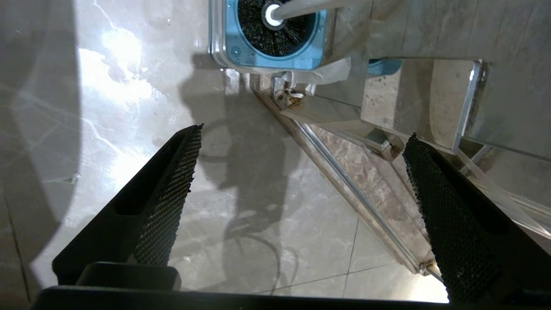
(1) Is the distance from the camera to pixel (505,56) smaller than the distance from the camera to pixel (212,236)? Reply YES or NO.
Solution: YES.
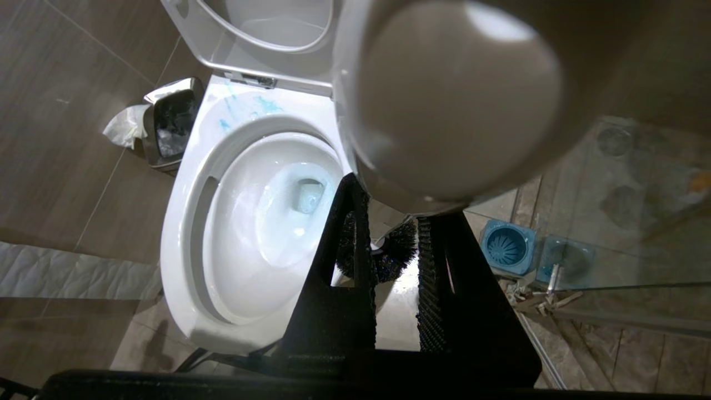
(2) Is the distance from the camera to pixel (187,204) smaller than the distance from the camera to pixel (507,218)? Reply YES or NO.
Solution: YES.
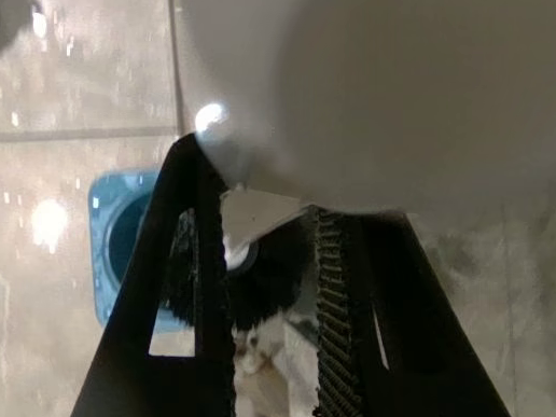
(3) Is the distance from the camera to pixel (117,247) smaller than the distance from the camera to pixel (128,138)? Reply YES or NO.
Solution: YES.
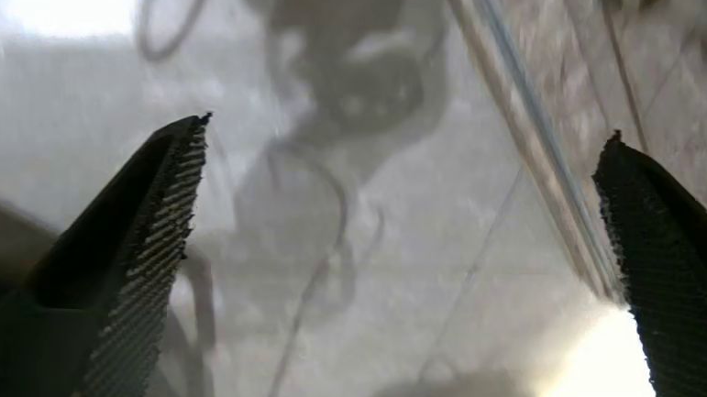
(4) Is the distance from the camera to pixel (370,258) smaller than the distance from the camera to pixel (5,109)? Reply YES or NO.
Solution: NO.
